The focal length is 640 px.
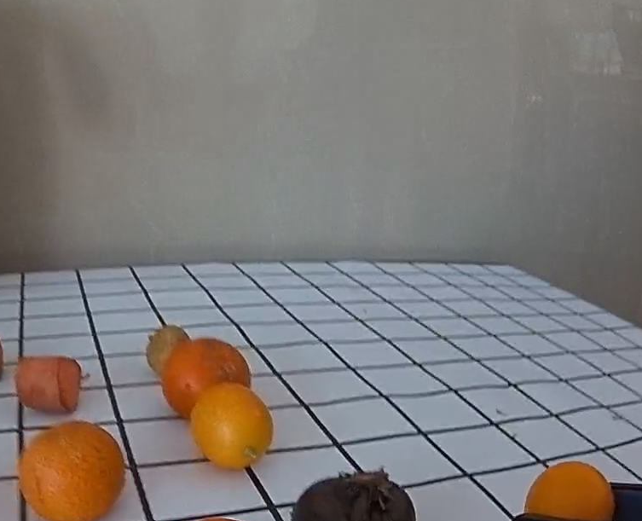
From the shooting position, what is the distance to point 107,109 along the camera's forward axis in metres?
0.55

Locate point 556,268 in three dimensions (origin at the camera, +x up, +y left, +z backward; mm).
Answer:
(2, -308, -800)

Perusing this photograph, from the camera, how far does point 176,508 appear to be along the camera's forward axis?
216mm

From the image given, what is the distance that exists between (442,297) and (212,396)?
315 millimetres

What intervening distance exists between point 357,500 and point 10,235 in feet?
1.51

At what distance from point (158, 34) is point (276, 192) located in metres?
0.19

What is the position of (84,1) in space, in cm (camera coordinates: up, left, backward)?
(24.6, 19.9, -52.1)

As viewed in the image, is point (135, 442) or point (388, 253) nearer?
point (135, 442)

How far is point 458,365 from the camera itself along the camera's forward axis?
0.38 m

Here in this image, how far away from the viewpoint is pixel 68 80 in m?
0.53

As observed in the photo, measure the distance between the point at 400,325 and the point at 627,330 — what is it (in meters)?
0.22

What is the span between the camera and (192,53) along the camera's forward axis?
57.1cm

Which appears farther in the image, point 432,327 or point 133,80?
point 133,80

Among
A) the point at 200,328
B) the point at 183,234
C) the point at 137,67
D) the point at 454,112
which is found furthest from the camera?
the point at 454,112

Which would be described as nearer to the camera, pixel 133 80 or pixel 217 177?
pixel 133 80

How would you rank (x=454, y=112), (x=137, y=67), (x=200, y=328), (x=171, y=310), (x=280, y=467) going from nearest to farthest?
(x=280, y=467)
(x=200, y=328)
(x=171, y=310)
(x=137, y=67)
(x=454, y=112)

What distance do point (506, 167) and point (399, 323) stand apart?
1.209 feet

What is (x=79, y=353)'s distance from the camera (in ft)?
1.15

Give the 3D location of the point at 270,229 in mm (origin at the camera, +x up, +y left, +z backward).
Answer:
(31, 49, -635)

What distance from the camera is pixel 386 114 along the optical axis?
66.2 cm

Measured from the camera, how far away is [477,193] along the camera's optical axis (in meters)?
0.73

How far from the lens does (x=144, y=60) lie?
0.55 m

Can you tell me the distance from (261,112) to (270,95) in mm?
20
